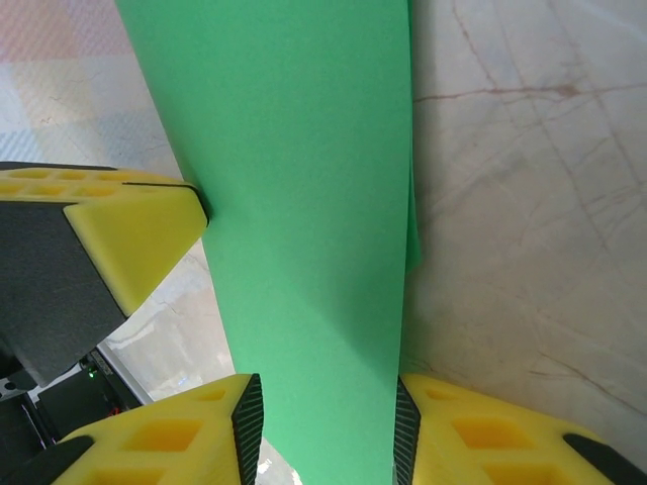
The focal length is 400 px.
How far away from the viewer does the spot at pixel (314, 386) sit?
~128mm
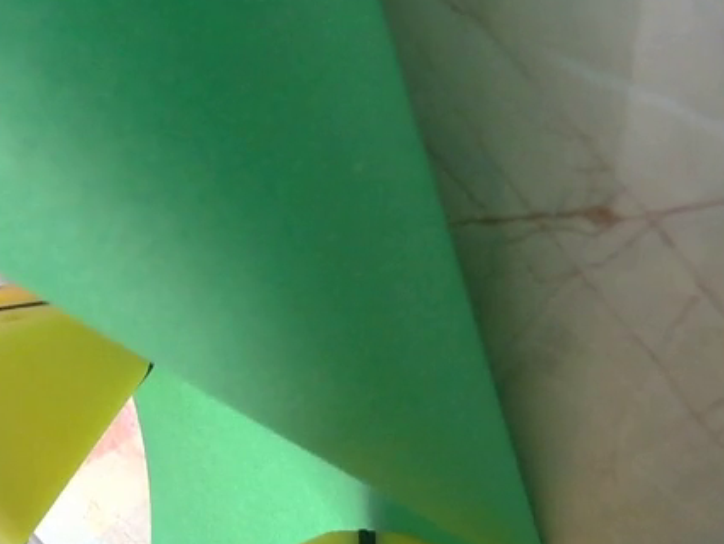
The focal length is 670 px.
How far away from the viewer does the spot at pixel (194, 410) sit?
~123mm
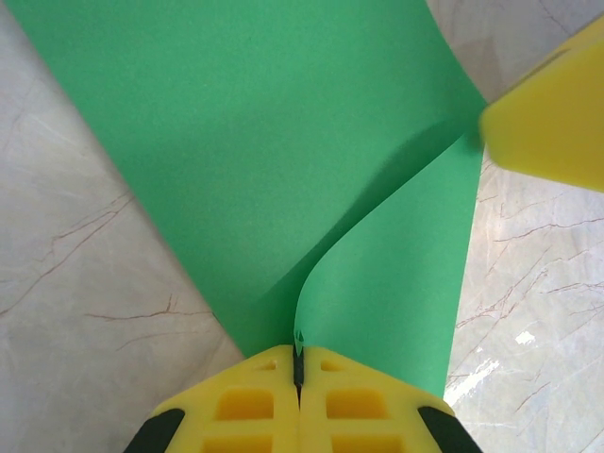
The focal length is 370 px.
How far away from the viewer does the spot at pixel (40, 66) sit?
~72mm
